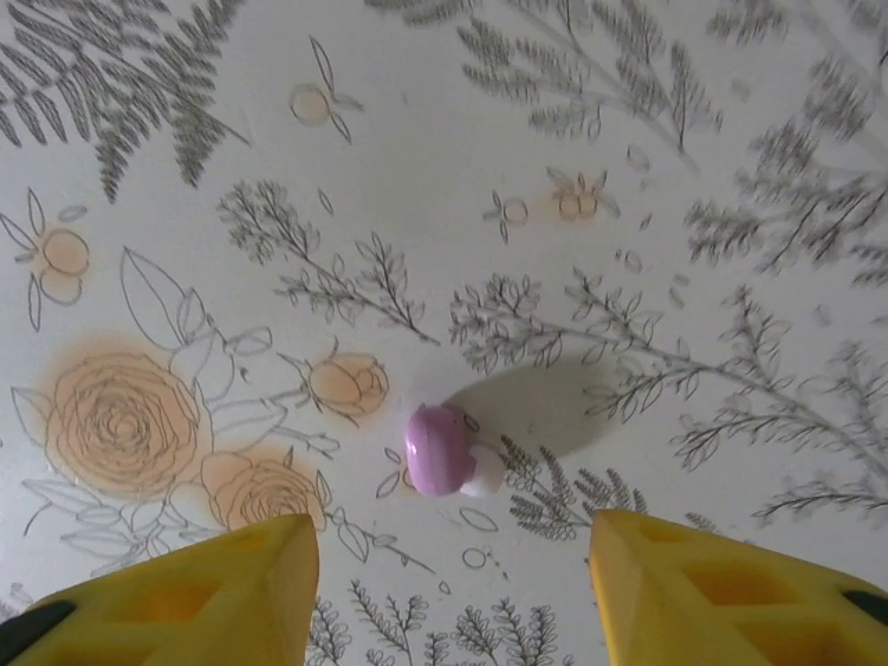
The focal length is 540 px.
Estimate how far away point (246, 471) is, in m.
0.137
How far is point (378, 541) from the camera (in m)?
0.142
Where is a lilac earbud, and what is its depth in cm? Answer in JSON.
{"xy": [446, 464], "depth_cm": 12.7}
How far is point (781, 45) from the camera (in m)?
0.121
